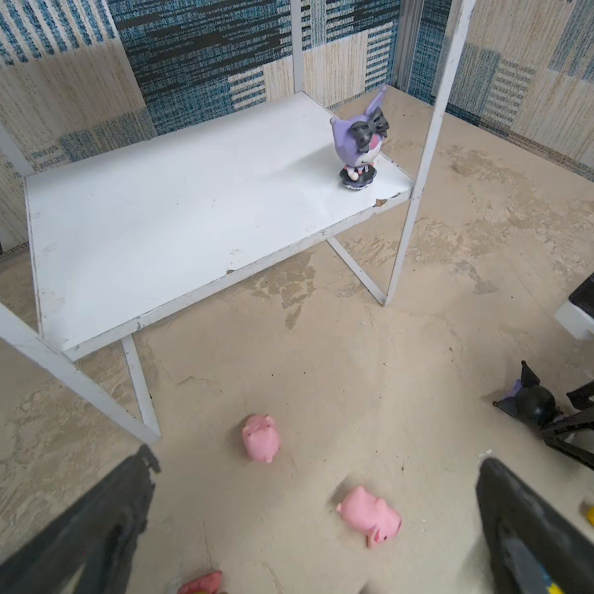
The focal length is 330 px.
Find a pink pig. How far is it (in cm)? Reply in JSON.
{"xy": [364, 510], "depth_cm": 26.4}
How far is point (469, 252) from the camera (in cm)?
45.8
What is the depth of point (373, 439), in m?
0.320
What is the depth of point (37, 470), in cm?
31.0
